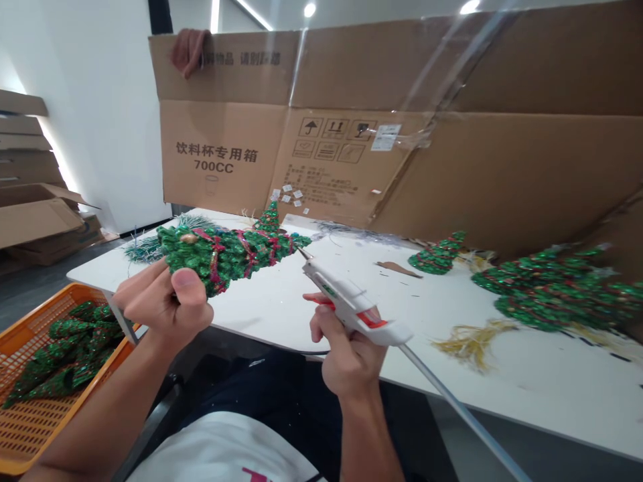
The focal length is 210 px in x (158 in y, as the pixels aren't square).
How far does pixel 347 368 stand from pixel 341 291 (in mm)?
90

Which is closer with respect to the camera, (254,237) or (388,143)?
(254,237)

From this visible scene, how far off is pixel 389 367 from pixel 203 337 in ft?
2.615

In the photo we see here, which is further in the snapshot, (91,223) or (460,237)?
(91,223)

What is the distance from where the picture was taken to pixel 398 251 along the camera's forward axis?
87.0cm

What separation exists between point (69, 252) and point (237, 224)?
151.1 cm

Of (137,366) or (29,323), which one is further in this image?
(29,323)

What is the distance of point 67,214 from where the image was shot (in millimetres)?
700

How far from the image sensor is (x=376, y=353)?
22.7 centimetres

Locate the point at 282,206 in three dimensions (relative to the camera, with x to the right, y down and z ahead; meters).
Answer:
(-0.146, -0.180, 0.814)

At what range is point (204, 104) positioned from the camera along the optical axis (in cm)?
61.0

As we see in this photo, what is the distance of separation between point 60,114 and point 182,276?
6.333 ft

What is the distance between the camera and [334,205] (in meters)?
0.808

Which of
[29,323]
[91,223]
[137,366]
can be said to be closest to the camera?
[137,366]

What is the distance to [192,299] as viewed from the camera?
0.127 metres

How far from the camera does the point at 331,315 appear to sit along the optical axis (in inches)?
9.31

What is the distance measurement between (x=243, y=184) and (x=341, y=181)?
0.350 m

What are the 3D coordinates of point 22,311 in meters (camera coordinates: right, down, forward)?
(-1.456, 0.488, 0.601)

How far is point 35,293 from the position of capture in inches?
26.95

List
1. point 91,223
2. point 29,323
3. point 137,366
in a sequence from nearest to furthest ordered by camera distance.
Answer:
1. point 137,366
2. point 29,323
3. point 91,223

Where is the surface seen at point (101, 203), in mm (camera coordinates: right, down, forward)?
(-1701, -407, 1181)

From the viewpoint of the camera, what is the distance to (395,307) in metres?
0.568

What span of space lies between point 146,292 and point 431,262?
765mm
